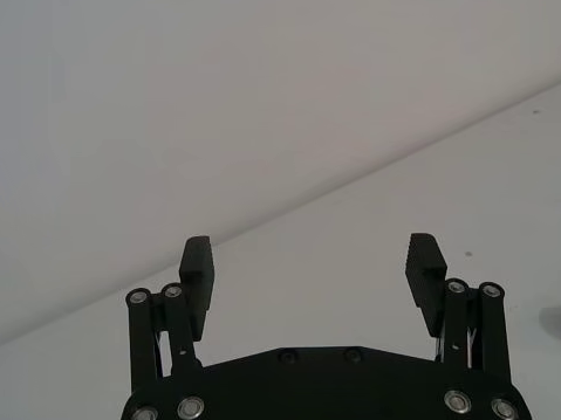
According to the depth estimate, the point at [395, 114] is 0.467 m from the camera.
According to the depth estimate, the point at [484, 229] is 0.362 m from the camera.
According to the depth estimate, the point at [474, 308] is 0.137 m from the camera.
